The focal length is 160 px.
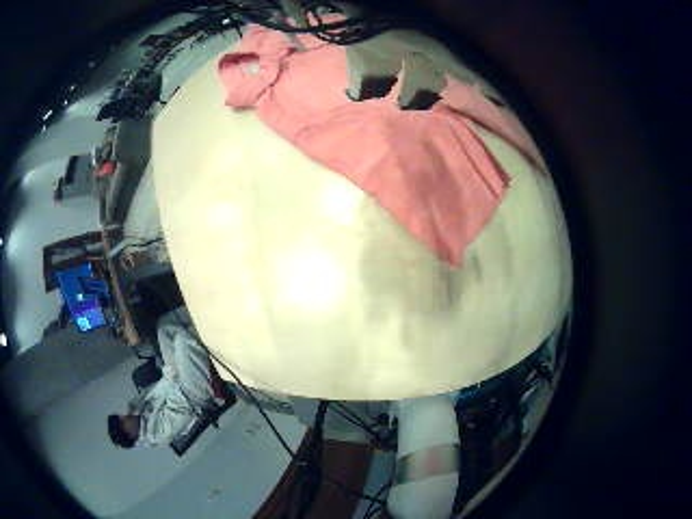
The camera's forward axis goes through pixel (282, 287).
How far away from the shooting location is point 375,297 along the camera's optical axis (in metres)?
0.153

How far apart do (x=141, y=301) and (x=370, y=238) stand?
7.222ft

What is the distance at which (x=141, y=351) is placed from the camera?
1538 mm

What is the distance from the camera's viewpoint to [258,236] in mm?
195

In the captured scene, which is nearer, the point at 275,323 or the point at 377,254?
the point at 377,254

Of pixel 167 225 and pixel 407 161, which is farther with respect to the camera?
pixel 167 225

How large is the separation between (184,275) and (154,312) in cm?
173.8

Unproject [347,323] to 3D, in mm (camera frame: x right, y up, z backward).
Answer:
(73, -41, -175)

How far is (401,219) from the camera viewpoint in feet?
0.373

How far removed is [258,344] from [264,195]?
219 mm

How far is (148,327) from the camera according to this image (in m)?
1.440

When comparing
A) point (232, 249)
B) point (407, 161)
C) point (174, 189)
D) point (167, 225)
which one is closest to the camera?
point (407, 161)

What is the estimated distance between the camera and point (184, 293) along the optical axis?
0.323 metres

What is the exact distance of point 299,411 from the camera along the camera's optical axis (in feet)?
1.654

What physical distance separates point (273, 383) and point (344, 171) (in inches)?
12.99

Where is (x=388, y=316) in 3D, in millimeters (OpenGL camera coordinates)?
(111, -31, -151)

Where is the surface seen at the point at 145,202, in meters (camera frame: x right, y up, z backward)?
(-2.090, 1.309, -1.799)

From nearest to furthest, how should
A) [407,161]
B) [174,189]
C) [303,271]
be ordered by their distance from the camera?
[407,161], [303,271], [174,189]

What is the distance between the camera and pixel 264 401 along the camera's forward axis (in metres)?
1.597

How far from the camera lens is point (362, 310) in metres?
0.163

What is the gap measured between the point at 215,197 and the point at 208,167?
5.5 centimetres

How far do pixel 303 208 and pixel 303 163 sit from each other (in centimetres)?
5.0

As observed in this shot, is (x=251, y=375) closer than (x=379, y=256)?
No
